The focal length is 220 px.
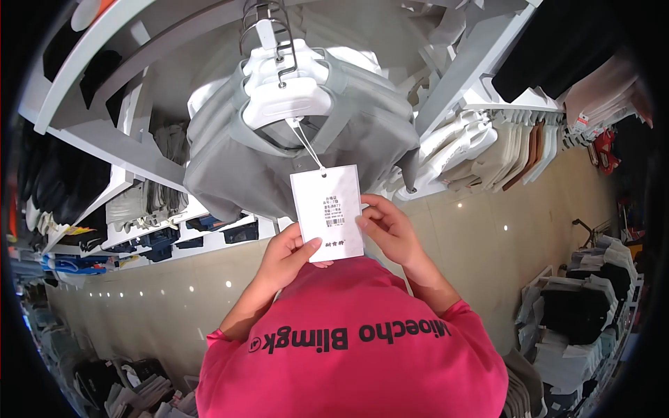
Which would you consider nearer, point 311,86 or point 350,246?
point 311,86

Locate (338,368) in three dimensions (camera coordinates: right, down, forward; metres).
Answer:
(0.003, 0.167, 0.173)

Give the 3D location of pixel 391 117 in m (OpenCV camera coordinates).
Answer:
(0.089, -0.140, 0.316)

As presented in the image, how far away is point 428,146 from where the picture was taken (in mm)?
633

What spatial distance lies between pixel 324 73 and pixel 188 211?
0.583 meters

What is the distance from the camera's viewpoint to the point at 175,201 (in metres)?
0.548

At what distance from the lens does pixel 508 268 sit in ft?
4.283

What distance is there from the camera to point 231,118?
270 mm

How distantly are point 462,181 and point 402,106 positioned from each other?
43.93 inches

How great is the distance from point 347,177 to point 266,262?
0.533 feet

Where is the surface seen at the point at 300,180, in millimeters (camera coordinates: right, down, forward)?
(-47, -33, 279)

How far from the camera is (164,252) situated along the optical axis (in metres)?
1.158

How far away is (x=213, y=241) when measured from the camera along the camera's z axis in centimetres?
126.3

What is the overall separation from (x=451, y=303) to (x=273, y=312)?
30.8 cm

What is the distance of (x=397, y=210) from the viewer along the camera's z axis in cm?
28.5

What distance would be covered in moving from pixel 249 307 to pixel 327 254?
15.2cm

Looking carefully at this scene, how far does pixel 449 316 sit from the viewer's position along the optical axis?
11.70 inches

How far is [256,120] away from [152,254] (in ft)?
5.325

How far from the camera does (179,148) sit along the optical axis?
55.8cm

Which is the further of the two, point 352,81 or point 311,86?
point 352,81
